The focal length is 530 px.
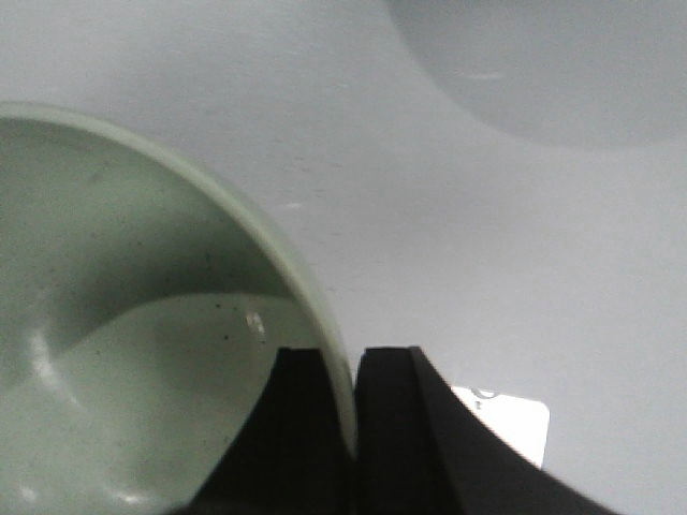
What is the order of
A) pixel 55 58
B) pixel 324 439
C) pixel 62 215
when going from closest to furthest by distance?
pixel 324 439
pixel 62 215
pixel 55 58

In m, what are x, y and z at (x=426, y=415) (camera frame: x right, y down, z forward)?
(0.014, 0.028, 0.088)

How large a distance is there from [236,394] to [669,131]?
20.1cm

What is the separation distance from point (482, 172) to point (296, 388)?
0.530 feet

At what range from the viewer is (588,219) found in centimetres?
22.6

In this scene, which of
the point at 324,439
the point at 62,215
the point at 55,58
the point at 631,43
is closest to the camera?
the point at 324,439

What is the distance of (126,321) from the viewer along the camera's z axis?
6.23 inches

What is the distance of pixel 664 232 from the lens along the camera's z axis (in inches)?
8.76

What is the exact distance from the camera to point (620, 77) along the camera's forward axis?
0.731ft

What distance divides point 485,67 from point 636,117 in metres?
0.065

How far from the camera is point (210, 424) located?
15.5cm

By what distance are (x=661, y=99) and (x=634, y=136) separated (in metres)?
0.018

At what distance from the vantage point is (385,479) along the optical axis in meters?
0.077

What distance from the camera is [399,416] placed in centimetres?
9.1

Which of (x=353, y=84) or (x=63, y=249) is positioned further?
(x=353, y=84)

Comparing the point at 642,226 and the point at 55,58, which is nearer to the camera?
the point at 642,226

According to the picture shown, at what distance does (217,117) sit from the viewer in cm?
24.4

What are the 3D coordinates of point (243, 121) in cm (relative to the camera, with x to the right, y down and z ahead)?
(-4.4, -5.7, 24.3)

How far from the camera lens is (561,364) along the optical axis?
22.9 centimetres

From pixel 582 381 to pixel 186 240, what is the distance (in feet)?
0.580

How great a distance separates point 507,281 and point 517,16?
11.3 centimetres

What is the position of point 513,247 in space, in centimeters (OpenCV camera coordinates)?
(7.5, 0.1, 22.9)

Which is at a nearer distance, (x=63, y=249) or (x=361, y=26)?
(x=63, y=249)
